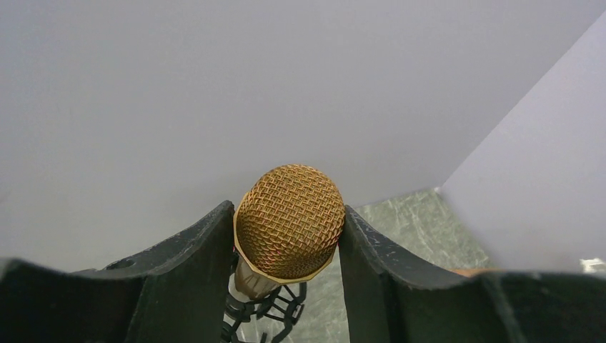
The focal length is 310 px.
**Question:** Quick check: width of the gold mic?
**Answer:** 4.4 centimetres.

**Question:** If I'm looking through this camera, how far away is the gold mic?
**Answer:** 12.3 centimetres.

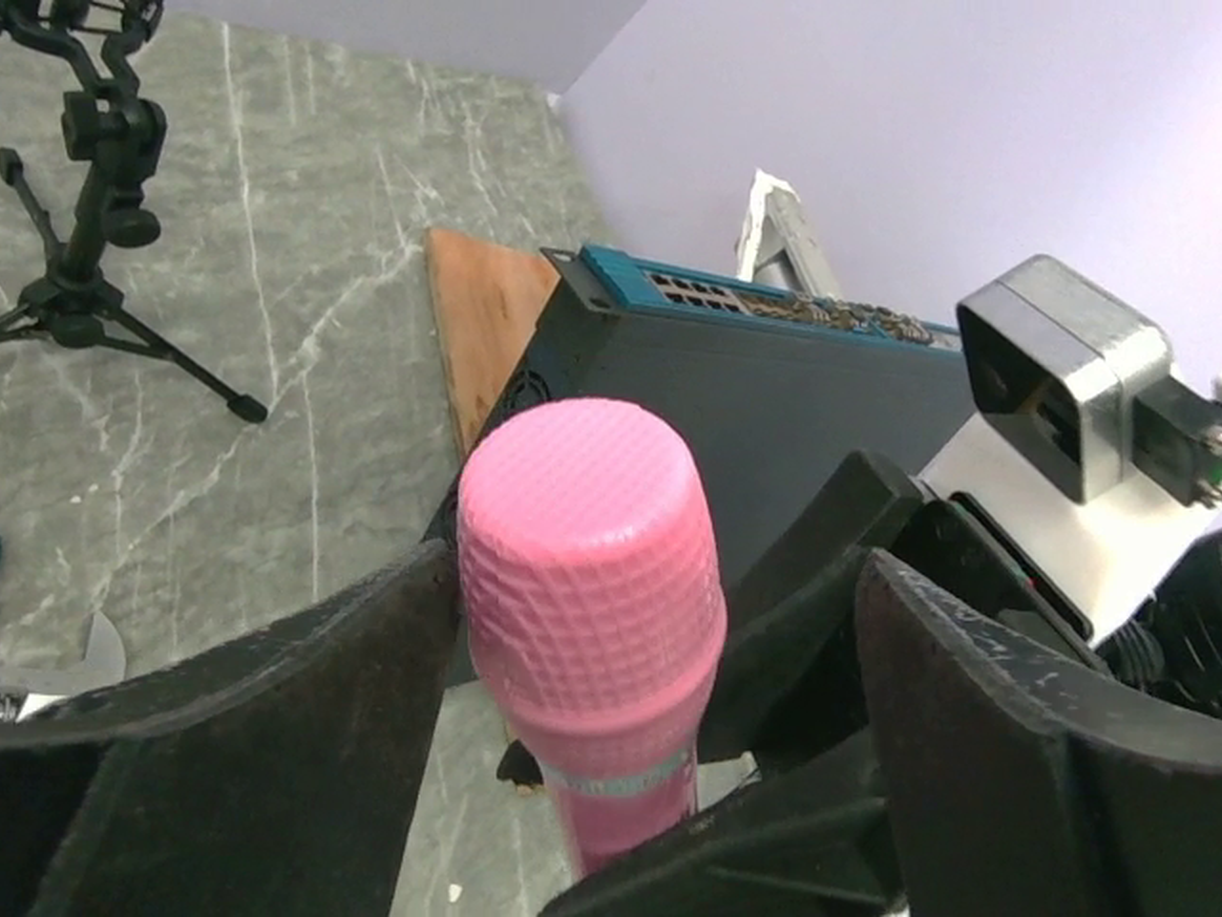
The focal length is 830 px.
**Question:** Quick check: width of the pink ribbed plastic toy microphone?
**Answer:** 4.1 centimetres.

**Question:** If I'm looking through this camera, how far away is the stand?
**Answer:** 40.8 centimetres.

